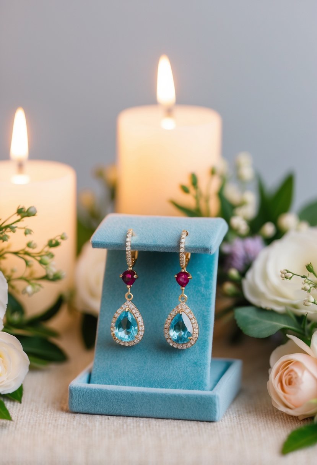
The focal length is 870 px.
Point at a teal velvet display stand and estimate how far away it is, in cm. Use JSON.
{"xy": [155, 299], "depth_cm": 33.9}
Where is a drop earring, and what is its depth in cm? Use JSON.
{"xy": [181, 312], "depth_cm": 32.6}
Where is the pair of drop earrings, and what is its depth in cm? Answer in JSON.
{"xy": [176, 319], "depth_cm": 32.6}
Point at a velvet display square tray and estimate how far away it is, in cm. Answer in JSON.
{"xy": [159, 397], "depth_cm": 31.9}
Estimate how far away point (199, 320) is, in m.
0.333
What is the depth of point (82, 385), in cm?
32.2
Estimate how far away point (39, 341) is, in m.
0.373
